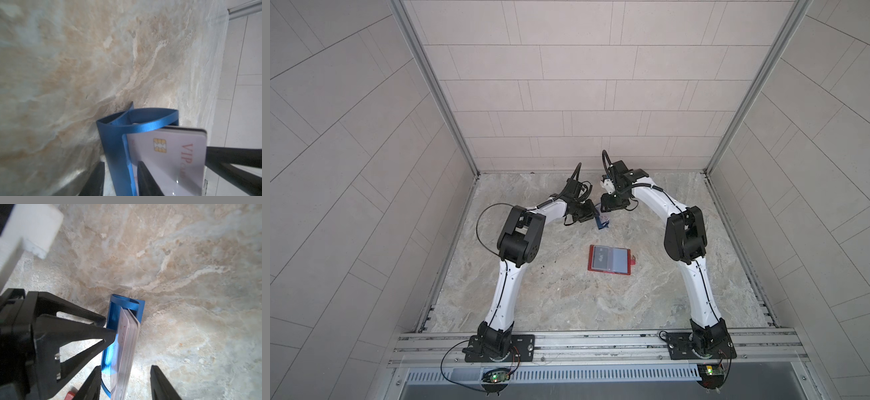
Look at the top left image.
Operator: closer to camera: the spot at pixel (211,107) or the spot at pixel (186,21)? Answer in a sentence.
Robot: Measured from the camera, the closer of the spot at pixel (211,107) and the spot at pixel (186,21) is the spot at pixel (186,21).
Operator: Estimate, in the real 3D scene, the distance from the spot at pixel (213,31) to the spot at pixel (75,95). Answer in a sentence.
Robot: The spot at pixel (213,31) and the spot at pixel (75,95) are 15.1 inches apart.
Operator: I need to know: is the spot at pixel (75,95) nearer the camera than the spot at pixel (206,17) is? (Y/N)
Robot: Y
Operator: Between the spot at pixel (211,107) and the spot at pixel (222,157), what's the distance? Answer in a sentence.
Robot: The spot at pixel (222,157) lies at a distance from the spot at pixel (211,107) of about 15.3 inches.
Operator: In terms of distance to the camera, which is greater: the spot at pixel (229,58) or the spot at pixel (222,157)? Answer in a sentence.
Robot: In this photo, of the spot at pixel (229,58) and the spot at pixel (222,157), the more distant one is the spot at pixel (229,58).
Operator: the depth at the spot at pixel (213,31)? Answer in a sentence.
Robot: Measured from the camera, the spot at pixel (213,31) is 12.4 inches away.
